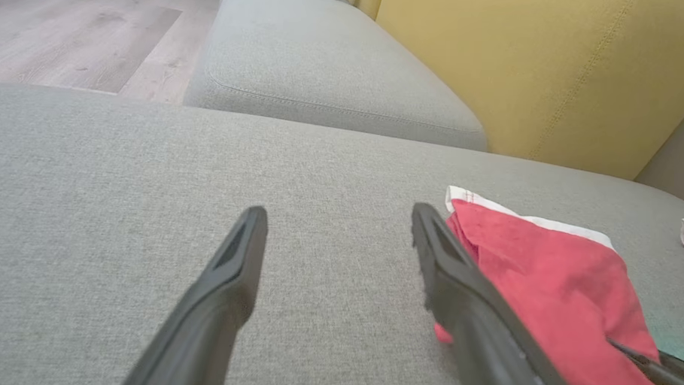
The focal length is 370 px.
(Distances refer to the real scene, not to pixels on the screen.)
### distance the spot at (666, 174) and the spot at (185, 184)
91.4 centimeters.

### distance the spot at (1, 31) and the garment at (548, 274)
183.2 centimeters.

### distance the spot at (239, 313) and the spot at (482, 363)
4.9 centimeters.

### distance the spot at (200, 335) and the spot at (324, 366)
14.1 centimeters.

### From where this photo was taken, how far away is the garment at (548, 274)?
24.1 centimeters.

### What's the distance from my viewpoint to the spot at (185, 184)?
27.4 centimeters.

